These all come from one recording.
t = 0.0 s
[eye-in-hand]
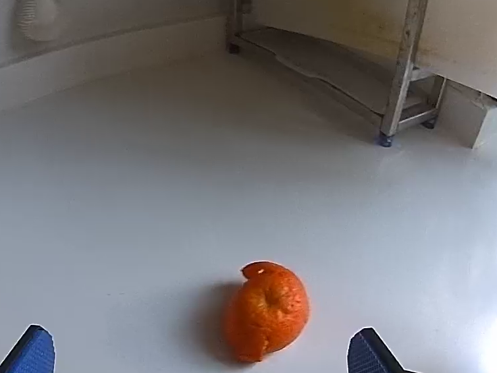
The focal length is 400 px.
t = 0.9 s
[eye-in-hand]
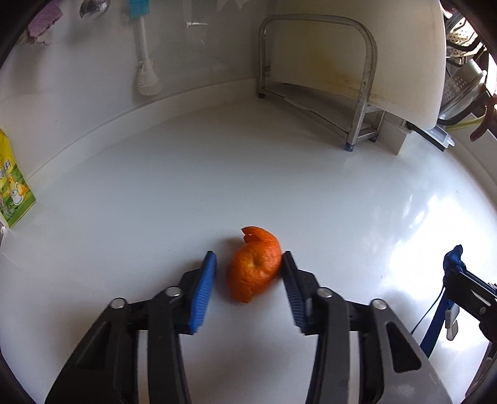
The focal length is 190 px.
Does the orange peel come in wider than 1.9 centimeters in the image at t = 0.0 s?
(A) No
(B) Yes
(B) Yes
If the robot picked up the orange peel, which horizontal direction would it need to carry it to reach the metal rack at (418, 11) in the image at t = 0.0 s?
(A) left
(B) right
(B) right
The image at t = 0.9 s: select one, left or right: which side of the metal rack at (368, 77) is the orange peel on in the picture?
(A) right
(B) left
(B) left
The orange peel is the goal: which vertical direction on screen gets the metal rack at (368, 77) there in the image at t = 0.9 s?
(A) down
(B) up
(A) down
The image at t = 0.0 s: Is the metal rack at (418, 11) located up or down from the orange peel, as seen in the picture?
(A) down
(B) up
(B) up
